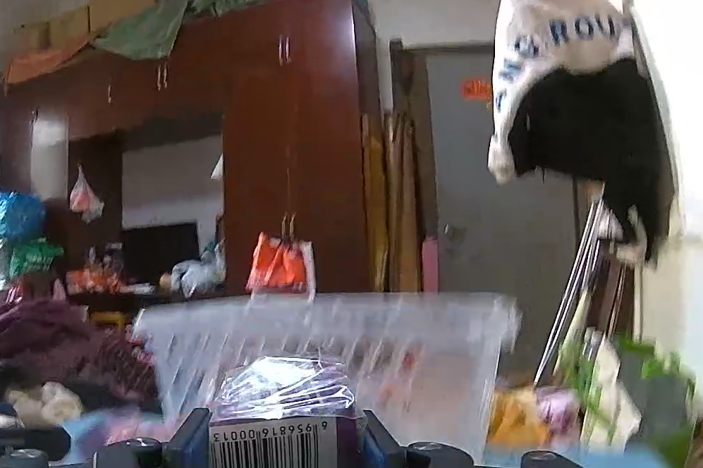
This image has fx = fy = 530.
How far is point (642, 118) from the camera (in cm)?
108.2
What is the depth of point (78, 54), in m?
3.109
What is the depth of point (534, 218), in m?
2.523
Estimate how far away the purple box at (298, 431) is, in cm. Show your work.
True span ≈ 3.6 cm
Endpoints: (210, 433), (359, 431)
Span in pixels = √((359 - 210)² + (433 - 431)²) = 149 px
Depth = focal length × true span / span in pixels = 530 × 3.6 / 149 = 12.8 cm
